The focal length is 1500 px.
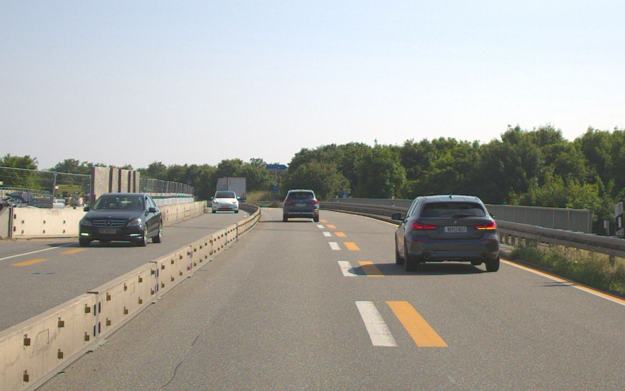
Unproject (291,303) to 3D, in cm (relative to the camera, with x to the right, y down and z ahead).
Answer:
(-28, 146, 2033)

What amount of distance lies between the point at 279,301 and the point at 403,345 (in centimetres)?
588

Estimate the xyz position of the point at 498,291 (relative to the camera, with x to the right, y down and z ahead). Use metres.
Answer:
(2.84, 1.46, 22.79)

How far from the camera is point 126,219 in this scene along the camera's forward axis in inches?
1585

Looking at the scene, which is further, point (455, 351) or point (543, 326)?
point (543, 326)

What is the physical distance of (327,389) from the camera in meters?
11.8

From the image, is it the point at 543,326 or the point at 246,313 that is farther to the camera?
the point at 246,313

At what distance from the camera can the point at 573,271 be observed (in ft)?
90.0

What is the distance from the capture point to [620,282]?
24.2 m

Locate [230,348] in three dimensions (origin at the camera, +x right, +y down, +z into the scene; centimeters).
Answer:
(-80, 149, 1470)

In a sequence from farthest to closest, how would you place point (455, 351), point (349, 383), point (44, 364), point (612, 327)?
point (612, 327)
point (455, 351)
point (349, 383)
point (44, 364)

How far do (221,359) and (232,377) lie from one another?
128cm

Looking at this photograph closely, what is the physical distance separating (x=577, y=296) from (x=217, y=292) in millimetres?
5339

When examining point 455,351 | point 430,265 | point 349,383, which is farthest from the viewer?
point 430,265

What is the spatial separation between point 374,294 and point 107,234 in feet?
62.6

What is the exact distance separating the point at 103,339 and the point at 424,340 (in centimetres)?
366

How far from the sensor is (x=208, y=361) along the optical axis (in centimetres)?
1394

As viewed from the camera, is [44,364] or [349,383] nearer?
[44,364]

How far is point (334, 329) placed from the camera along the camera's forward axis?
54.7 feet

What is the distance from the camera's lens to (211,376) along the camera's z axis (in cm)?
1248

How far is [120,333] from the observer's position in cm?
1541

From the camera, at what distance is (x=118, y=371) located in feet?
41.8

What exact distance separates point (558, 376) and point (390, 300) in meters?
8.24
